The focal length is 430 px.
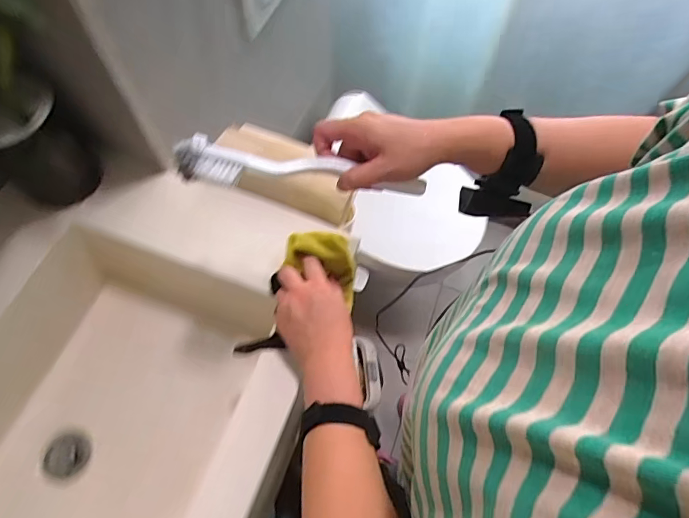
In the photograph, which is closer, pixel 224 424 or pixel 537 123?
pixel 537 123

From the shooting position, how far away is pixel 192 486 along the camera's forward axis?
1.938 feet

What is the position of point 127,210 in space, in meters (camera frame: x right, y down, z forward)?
(-0.312, -0.070, 0.619)

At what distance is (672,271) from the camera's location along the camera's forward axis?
7.51 inches

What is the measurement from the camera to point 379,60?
149.2 cm

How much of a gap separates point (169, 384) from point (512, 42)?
3.955 ft

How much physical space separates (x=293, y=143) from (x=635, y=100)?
1010 mm

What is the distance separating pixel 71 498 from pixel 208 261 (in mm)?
380

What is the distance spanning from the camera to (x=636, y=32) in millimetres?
990

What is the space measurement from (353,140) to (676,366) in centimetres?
31.8

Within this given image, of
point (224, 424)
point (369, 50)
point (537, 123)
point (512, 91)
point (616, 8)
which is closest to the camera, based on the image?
point (537, 123)

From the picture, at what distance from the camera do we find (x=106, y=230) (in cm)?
60.3

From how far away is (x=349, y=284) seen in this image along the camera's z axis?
0.569m

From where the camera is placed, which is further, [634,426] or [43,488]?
[43,488]

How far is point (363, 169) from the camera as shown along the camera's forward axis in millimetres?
411

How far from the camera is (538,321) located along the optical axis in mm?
234

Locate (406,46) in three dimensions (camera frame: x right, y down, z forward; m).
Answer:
(0.203, -0.695, 1.408)

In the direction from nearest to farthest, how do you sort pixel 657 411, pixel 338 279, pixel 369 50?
pixel 657 411
pixel 338 279
pixel 369 50

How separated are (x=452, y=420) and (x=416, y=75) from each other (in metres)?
1.500

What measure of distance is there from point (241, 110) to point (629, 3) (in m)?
0.872

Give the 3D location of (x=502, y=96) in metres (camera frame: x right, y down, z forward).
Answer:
(0.503, -0.516, 1.369)

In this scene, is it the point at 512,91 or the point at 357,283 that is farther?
the point at 512,91

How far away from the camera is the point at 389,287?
4.421 ft
